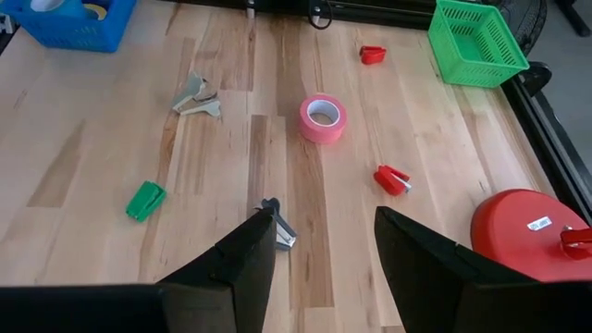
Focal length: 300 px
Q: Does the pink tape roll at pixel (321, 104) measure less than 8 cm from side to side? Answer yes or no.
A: Yes.
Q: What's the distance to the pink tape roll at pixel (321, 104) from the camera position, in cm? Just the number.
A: 39.3
